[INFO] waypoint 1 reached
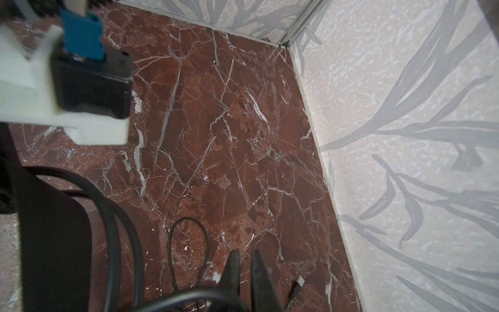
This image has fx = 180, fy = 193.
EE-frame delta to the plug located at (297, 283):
123 millimetres to the right, 323 millimetres down, 167 millimetres forward
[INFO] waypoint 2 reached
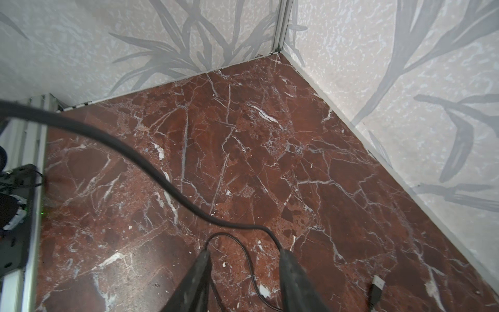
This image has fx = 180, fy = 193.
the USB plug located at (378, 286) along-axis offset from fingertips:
112 millimetres
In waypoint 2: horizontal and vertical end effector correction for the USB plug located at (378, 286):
235 millimetres to the right, 233 millimetres down
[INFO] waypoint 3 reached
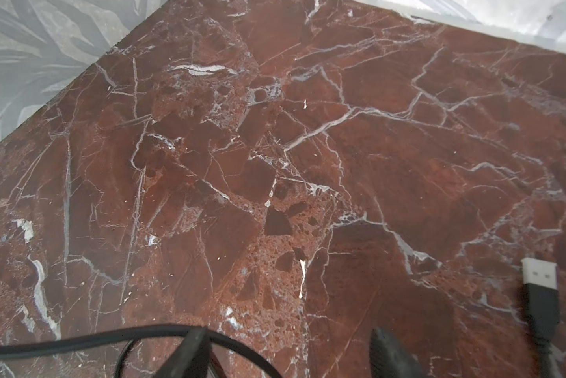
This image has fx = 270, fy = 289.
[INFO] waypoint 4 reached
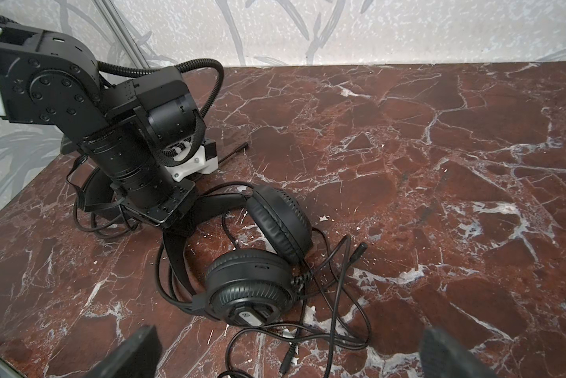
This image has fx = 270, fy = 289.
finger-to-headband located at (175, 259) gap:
323 millimetres
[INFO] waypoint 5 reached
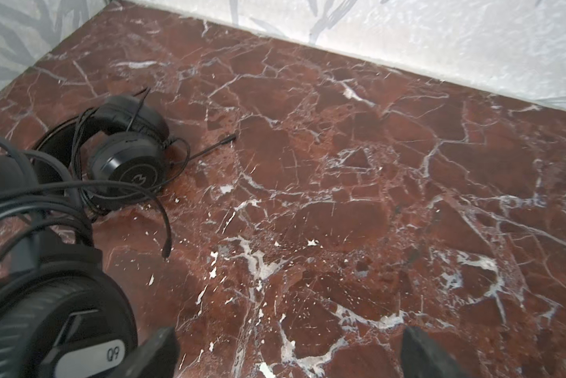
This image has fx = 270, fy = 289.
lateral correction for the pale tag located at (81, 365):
left
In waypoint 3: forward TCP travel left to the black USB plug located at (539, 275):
60 millimetres
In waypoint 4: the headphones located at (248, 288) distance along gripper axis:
124 millimetres
